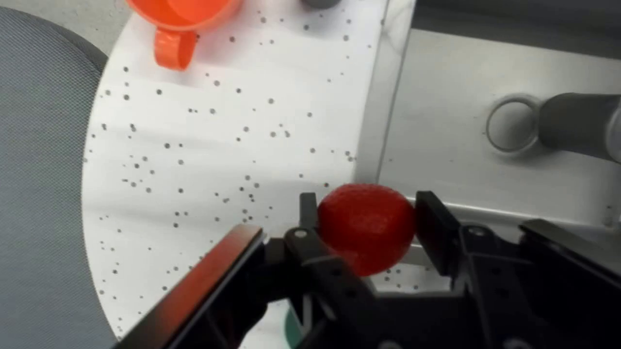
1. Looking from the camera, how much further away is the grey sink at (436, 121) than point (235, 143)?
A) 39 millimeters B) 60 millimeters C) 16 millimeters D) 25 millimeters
B
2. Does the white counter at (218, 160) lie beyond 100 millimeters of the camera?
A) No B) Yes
B
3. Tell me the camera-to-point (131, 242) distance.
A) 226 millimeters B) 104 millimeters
A
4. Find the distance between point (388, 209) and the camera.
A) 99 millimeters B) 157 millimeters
B
